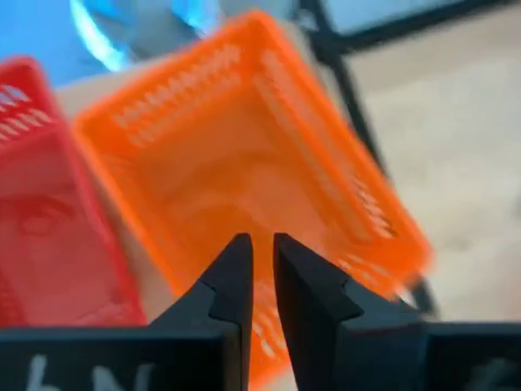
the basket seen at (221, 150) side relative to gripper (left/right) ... left
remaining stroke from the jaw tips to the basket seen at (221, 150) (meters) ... 0.13
